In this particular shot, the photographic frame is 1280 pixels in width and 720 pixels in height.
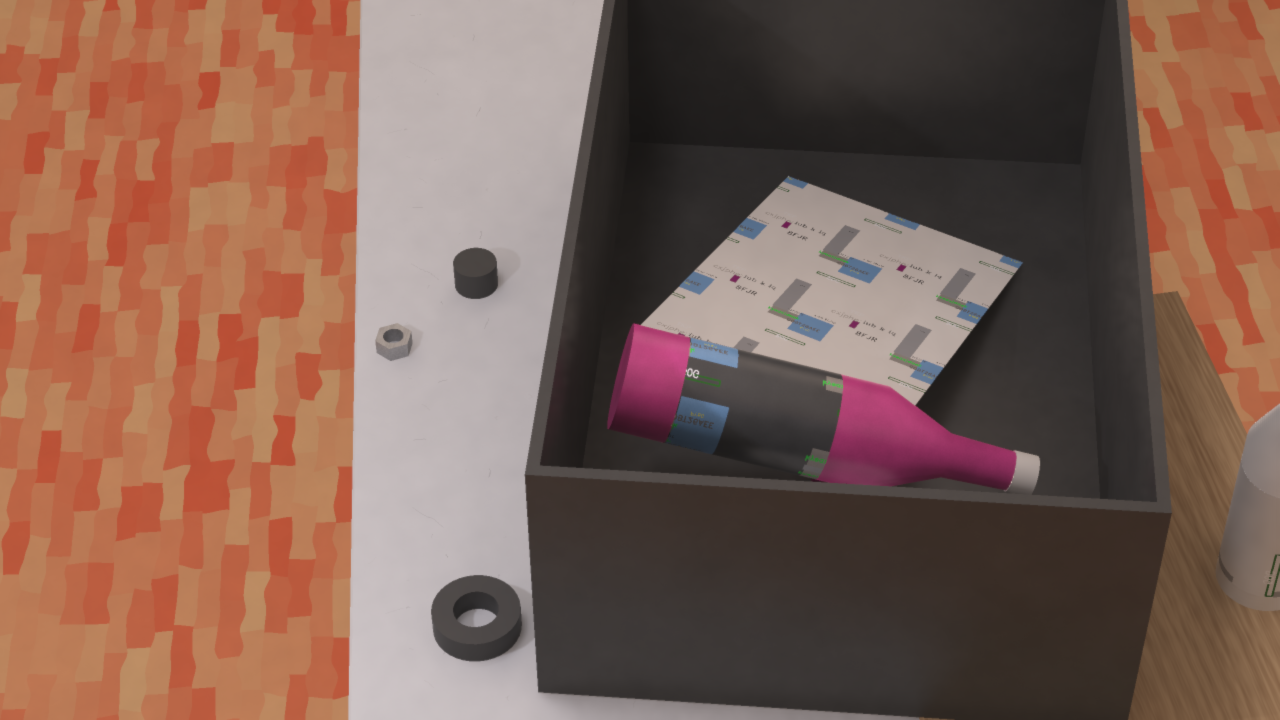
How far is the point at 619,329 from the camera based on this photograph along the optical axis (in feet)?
6.385

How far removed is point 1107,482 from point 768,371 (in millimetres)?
270

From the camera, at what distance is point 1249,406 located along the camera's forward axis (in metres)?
2.964

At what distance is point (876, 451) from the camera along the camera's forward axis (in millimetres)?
1698

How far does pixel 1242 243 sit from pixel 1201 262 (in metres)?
0.069

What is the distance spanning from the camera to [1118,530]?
152.7cm

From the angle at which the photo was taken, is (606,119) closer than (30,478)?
Yes

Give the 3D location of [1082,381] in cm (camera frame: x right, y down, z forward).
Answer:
(34.1, 1.7, 190.0)

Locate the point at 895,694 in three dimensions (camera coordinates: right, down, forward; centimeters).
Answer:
(17.2, 22.5, 166.1)

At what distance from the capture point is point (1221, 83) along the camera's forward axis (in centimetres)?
340.9

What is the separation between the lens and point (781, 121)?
208.1 centimetres

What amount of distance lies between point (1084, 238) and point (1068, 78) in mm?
132

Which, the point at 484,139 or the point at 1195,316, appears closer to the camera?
the point at 484,139

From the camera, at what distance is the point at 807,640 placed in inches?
64.14

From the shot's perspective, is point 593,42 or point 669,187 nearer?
point 669,187

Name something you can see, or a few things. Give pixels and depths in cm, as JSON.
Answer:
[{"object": "cap", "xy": [475, 273], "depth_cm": 196.4}]

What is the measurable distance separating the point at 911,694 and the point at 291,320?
158.0 centimetres

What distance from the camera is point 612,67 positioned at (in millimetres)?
1905
